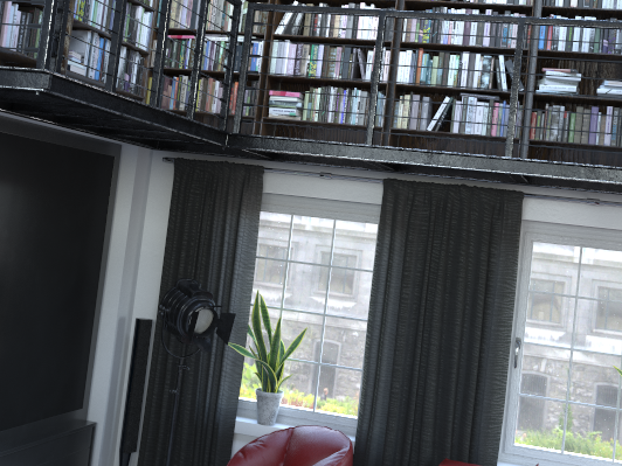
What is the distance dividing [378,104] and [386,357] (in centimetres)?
169

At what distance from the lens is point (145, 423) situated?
7.47m

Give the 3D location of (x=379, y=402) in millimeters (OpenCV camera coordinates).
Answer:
(451, 1113, 6963)

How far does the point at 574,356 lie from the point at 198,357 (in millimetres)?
2562

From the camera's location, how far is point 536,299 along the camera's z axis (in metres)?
6.97

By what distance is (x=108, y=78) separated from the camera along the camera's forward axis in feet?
16.1

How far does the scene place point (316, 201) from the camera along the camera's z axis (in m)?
7.38

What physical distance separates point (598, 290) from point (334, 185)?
189 cm

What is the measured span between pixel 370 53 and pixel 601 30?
1500 millimetres

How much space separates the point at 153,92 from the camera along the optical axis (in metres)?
5.40

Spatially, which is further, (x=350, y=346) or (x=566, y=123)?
(x=350, y=346)

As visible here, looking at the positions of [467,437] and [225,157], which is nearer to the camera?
[467,437]

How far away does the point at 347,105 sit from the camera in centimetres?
693

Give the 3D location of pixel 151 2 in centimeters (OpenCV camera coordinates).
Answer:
(-104, -150, 666)

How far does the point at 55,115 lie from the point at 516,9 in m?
3.09

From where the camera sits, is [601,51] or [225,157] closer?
[601,51]

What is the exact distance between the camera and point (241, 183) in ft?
23.9

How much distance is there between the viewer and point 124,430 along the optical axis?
24.1 feet

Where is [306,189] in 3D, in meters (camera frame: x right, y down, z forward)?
(-0.03, -0.31, 7.27)

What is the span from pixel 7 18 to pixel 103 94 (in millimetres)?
754

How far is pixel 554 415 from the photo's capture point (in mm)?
6919
